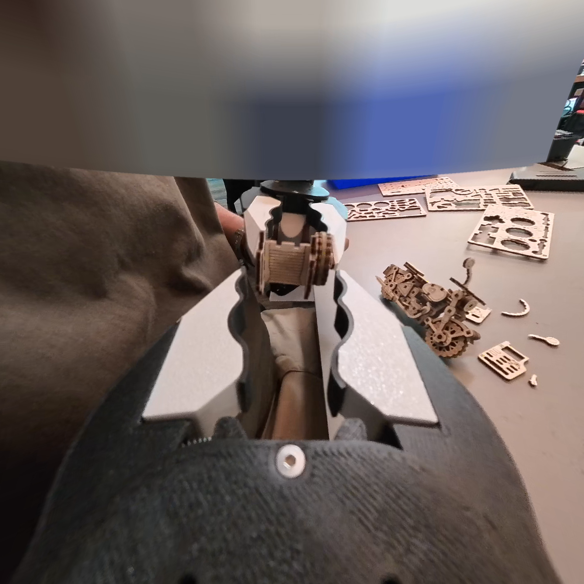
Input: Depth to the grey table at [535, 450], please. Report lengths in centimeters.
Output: 17.0 centimeters.
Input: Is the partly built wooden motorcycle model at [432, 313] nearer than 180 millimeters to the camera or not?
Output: No.
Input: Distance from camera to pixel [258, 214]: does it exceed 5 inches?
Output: Yes.
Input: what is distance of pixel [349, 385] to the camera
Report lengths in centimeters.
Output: 7.0 centimeters.
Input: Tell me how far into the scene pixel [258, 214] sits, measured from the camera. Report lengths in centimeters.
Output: 19.0 centimeters.
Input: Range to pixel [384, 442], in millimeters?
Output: 66 millimeters.
